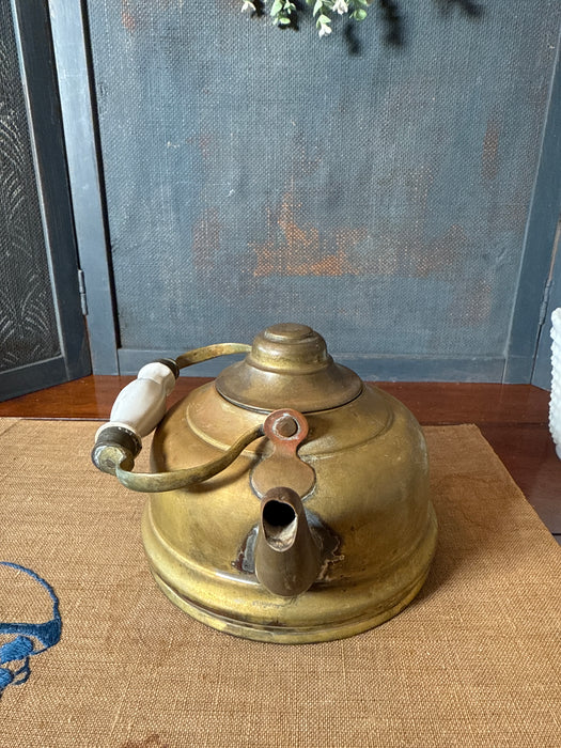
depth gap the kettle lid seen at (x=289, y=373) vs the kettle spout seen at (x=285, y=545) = 7.9 centimetres
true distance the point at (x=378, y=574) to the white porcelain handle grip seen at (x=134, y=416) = 18.8 centimetres
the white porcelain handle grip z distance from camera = 49.5 centimetres
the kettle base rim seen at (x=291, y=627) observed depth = 47.4 centimetres
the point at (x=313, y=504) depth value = 45.2 centimetres
